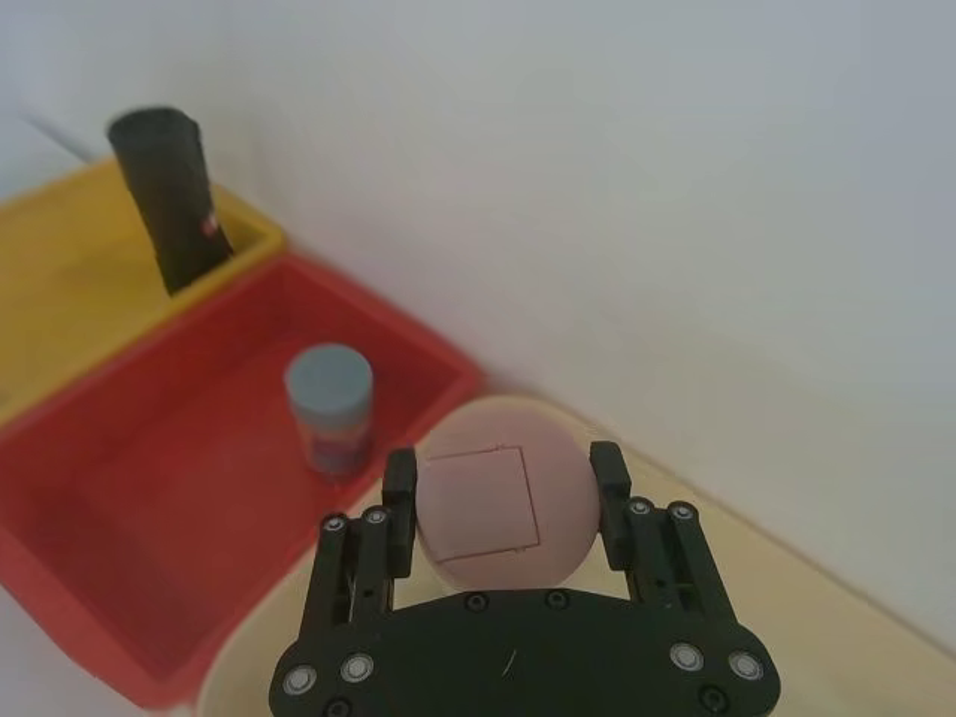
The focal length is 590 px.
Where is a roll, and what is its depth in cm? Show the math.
Pixel: (169, 209)
Edge pixels: (144, 108), (208, 274)
Size in pixels = sqrt((208 - 144)**2 + (274 - 108)**2) = 178 px
Real size ~ 10.9 cm
Distance = focal length * real size / size in pixels = 590 * 10.9 / 178 = 36.1 cm
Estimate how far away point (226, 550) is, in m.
0.35
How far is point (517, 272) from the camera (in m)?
0.33
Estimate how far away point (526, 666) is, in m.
0.10
